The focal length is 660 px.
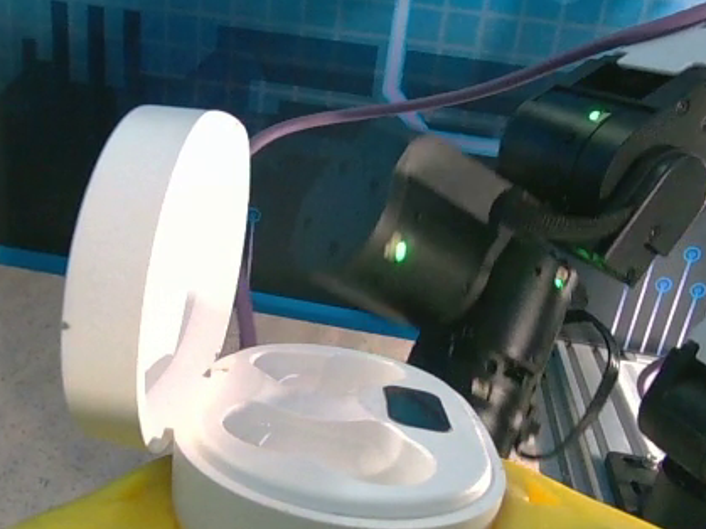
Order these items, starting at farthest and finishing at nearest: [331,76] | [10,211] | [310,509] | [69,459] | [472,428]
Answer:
1. [10,211]
2. [331,76]
3. [69,459]
4. [472,428]
5. [310,509]

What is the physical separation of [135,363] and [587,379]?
671mm

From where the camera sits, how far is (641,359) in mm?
739

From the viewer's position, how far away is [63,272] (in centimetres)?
80.3

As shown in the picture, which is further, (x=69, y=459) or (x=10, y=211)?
(x=10, y=211)

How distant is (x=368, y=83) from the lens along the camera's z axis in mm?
691

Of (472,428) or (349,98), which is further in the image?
(349,98)

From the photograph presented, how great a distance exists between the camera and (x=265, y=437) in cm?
7.1

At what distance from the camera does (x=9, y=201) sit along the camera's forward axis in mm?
803

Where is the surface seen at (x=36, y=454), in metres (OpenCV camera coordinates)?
(-0.235, 0.140, 0.473)

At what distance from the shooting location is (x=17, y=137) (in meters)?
0.77

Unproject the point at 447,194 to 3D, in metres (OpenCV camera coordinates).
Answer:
(0.034, -0.025, 0.240)

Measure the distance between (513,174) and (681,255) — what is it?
1.623ft

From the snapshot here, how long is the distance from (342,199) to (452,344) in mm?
78

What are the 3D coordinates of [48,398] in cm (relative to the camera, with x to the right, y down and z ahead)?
(-25.5, 11.2, 53.6)

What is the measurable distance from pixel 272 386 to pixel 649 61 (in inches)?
10.48

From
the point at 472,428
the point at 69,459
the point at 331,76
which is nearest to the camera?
the point at 472,428

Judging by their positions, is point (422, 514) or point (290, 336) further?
point (290, 336)

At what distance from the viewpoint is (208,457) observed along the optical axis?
6.7cm

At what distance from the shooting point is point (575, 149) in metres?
0.27

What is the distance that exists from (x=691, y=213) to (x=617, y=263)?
36 millimetres

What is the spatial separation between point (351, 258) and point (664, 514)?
0.34 metres

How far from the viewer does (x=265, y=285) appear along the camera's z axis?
0.79 m
